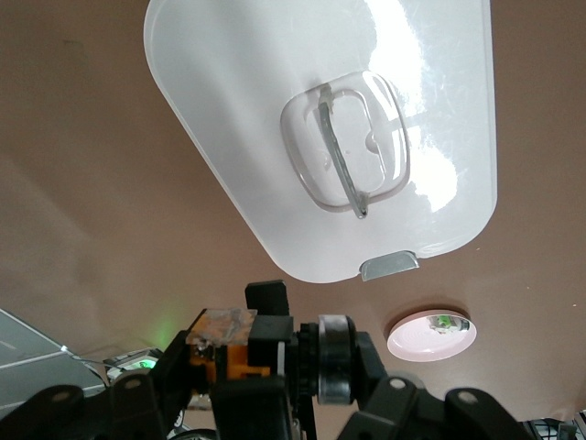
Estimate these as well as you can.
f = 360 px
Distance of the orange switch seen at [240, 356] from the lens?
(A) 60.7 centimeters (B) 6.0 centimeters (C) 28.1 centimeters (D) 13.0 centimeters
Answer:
D
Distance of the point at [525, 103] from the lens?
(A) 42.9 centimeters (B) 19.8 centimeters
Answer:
A
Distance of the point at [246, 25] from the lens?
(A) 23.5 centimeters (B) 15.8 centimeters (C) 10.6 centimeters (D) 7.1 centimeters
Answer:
A
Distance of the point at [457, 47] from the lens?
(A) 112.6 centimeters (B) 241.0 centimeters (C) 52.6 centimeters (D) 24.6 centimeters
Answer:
D
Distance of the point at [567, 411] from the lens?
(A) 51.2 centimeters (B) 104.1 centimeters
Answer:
B
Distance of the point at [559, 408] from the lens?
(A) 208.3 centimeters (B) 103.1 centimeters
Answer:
B
